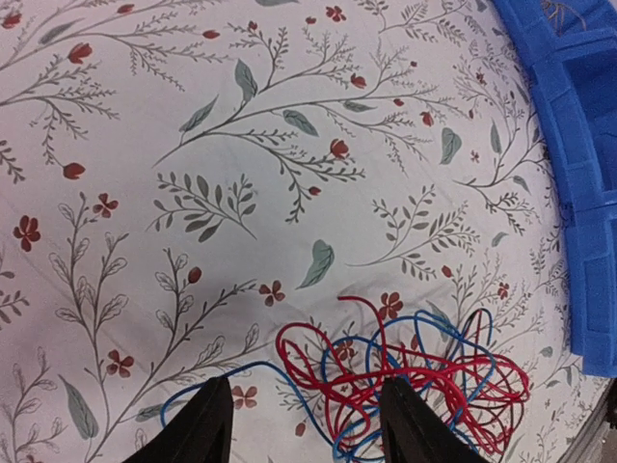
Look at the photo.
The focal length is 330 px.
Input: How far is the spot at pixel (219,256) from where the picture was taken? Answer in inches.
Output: 6.0 in.
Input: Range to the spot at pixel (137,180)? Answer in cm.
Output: 14.5 cm.
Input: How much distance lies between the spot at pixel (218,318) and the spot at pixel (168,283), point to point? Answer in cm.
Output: 2.9 cm.
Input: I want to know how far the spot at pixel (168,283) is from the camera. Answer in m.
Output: 0.143 m.
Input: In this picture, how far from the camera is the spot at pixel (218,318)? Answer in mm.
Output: 148 mm.
